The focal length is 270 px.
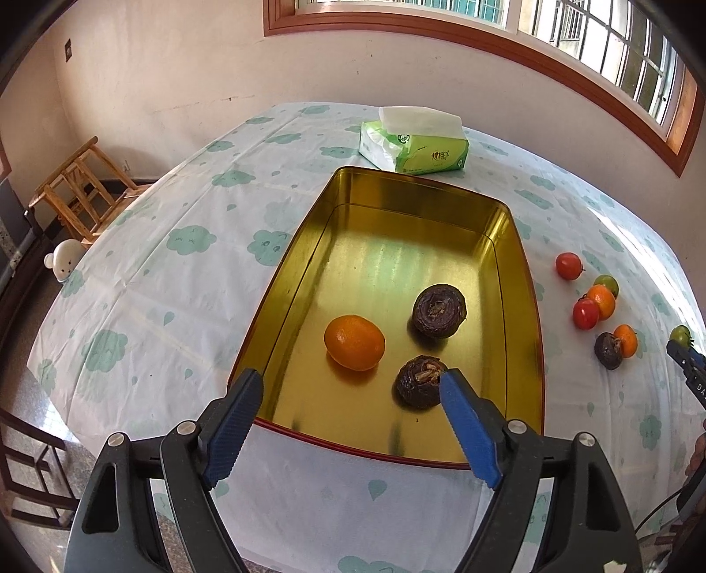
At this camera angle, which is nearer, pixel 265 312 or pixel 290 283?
pixel 265 312

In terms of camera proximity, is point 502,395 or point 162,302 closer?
point 502,395

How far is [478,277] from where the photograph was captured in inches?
9.22

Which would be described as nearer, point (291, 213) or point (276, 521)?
point (276, 521)

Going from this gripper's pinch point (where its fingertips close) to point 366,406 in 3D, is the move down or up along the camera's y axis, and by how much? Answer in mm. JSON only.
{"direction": "down", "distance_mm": 34}

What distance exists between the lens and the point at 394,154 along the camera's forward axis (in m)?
0.298

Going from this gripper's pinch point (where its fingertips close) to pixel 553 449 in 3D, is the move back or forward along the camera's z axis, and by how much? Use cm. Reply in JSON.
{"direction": "back", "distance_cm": 7.4}

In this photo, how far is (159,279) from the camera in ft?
0.721

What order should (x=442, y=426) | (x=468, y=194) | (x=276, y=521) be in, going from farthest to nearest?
(x=468, y=194), (x=442, y=426), (x=276, y=521)

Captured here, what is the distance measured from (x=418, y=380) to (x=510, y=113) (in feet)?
2.739

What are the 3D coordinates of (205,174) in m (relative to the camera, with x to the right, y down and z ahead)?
(-0.218, -0.188, 0.333)

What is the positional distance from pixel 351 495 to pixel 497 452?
11.2cm

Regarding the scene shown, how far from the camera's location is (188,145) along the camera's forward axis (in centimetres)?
100.0

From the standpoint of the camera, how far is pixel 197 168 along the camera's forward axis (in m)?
0.347

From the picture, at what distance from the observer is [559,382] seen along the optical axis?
0.572 feet

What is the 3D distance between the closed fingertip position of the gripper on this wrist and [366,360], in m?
0.034

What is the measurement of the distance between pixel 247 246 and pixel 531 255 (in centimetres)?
30.7

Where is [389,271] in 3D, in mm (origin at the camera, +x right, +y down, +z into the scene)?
(33, -24, 232)

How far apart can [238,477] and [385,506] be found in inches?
3.68

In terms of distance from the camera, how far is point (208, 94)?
2.508 ft

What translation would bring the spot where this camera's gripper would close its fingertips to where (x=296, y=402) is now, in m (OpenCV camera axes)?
(-0.036, 0.032, 0.036)

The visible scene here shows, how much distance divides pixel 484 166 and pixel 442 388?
418 millimetres

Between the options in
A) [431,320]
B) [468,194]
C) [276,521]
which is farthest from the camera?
[468,194]

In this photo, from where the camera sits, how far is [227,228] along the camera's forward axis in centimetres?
26.1

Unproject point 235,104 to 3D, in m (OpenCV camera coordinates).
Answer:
(-0.453, -0.767, 0.792)

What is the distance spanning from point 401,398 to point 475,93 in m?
0.831

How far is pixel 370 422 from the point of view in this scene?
0.161m
